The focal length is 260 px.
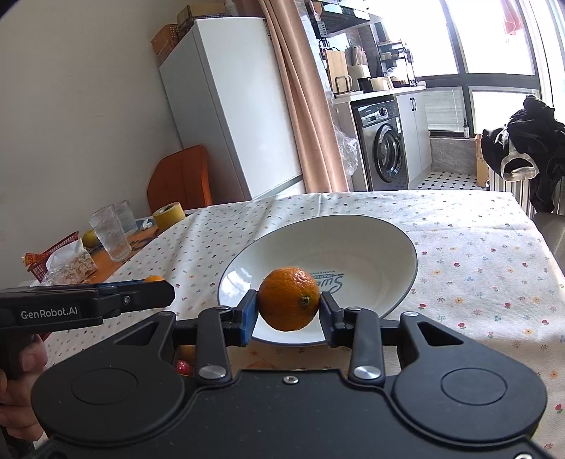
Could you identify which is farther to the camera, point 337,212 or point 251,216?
point 251,216

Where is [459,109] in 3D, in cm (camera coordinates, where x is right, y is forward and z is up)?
(167.5, 199.5, 121.8)

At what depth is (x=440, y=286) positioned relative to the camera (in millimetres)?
229

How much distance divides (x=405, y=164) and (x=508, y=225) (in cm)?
189.9

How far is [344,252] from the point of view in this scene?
313 mm

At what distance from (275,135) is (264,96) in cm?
19.0

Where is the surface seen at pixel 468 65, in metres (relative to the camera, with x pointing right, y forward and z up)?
(1.662, 1.646, 1.563)

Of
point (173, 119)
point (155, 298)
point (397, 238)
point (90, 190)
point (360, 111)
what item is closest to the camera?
point (155, 298)

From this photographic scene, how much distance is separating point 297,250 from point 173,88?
1279 mm

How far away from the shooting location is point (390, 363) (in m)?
0.177

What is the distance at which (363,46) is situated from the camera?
2218mm

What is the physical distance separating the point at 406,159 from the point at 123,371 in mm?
2264

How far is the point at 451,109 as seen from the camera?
2.059 meters

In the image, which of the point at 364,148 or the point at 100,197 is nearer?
the point at 100,197

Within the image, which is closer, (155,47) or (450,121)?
(155,47)

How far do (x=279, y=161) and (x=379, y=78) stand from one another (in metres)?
1.191

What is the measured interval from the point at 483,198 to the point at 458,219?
0.100m

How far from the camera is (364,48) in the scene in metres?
2.222

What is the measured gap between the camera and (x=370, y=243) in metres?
0.298

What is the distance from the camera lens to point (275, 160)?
3.867 ft

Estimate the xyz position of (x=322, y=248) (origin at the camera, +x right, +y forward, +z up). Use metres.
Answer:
(0.041, 0.329, -0.019)

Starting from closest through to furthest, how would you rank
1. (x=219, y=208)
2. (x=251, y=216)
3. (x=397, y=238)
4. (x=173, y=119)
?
1. (x=397, y=238)
2. (x=251, y=216)
3. (x=219, y=208)
4. (x=173, y=119)

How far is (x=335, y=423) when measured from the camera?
41 millimetres
